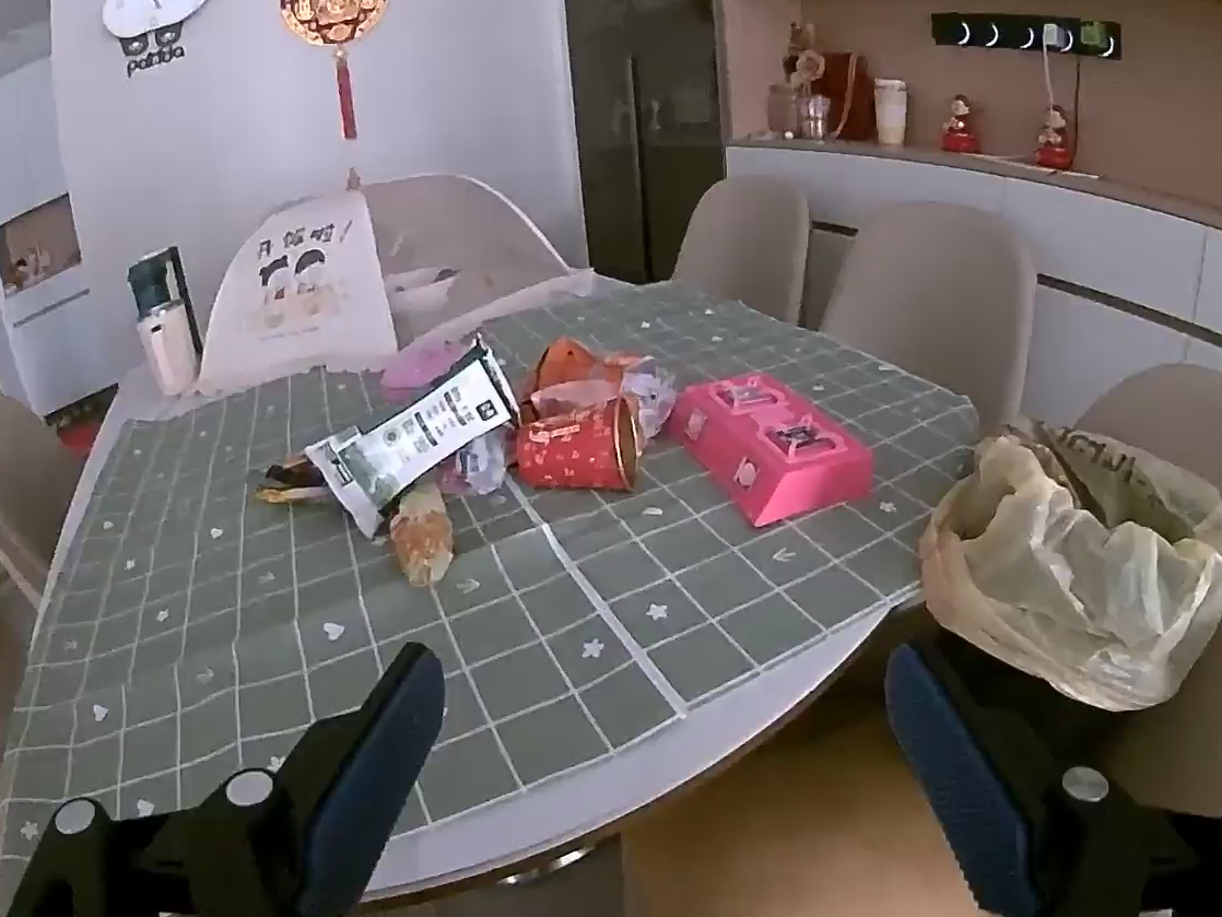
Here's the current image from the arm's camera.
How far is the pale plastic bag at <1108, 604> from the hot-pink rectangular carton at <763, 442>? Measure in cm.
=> roughly 27.3 centimetres
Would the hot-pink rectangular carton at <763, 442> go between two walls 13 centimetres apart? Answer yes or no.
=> yes
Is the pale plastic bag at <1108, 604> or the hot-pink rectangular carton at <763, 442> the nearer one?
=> the pale plastic bag
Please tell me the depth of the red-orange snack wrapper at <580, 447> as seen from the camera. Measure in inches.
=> roughly 19.5 inches
